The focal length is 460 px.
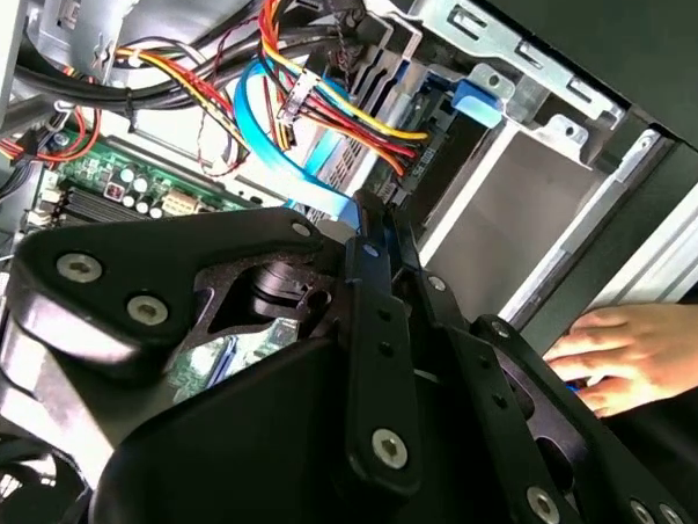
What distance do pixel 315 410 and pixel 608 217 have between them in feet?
0.478

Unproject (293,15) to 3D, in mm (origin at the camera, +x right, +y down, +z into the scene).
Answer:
(-27, -118, 216)

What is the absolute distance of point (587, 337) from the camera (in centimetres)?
40.3

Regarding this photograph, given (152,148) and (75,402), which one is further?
(152,148)

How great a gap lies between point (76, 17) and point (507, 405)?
0.249 metres

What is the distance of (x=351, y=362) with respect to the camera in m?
0.078

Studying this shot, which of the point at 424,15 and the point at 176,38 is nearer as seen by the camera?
the point at 424,15

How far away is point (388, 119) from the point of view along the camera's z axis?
0.168m

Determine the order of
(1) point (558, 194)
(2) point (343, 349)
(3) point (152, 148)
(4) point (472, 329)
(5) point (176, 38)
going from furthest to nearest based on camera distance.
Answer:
(3) point (152, 148)
(5) point (176, 38)
(1) point (558, 194)
(4) point (472, 329)
(2) point (343, 349)

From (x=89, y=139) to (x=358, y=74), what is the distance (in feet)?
0.534

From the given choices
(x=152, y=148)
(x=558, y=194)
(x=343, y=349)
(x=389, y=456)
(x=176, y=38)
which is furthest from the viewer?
(x=152, y=148)

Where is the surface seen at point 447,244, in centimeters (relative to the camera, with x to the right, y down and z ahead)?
(6.5, -1.2, 30.3)

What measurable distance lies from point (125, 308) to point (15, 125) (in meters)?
0.210

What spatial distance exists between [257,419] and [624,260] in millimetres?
163

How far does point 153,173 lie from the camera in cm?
29.5

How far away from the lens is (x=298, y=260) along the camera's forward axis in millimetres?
108

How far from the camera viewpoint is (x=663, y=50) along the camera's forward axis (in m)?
0.141

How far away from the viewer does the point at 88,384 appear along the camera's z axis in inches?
2.62

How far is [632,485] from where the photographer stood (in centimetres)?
8.6

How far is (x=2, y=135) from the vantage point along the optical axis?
0.681 ft

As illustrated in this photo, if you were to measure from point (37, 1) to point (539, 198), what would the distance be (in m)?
0.262

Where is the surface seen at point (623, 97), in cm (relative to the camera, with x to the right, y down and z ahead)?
(8.9, -5.3, 14.8)

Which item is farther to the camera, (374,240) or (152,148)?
(152,148)
